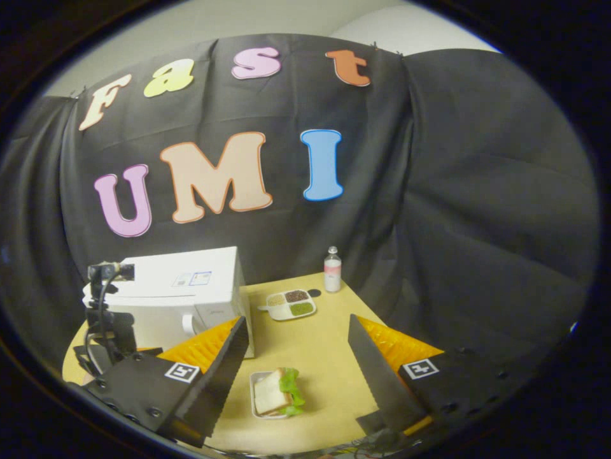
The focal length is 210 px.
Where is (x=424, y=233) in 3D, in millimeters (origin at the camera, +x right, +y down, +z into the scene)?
(505, 16, 760)

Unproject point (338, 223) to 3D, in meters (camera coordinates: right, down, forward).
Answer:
(0.134, -0.028, 0.808)

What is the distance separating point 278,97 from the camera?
586mm

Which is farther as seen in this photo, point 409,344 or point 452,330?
point 452,330

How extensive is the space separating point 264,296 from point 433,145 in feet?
3.122

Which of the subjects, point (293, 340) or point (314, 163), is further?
point (314, 163)

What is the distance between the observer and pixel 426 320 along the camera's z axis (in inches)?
30.05

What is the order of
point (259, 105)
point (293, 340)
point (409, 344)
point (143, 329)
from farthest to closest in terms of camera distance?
point (259, 105) → point (293, 340) → point (143, 329) → point (409, 344)

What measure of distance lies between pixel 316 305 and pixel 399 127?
87.7 cm

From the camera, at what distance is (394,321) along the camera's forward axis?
0.976 metres

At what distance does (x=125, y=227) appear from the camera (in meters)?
0.551

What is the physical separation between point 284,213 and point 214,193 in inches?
10.36

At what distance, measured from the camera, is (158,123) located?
48.6cm

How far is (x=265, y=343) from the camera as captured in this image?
47.9 centimetres

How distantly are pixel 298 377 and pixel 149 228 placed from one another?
0.733m

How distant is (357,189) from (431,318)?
0.756 metres

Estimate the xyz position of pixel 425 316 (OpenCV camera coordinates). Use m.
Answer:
(0.586, 0.467, 0.772)

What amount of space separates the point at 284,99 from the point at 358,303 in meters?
0.860

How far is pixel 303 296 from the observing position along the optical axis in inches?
27.14

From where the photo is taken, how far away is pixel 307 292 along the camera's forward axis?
71.3 cm

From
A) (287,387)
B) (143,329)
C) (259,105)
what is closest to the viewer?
(287,387)

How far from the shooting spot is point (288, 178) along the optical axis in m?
0.700

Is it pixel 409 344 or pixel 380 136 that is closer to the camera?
pixel 409 344
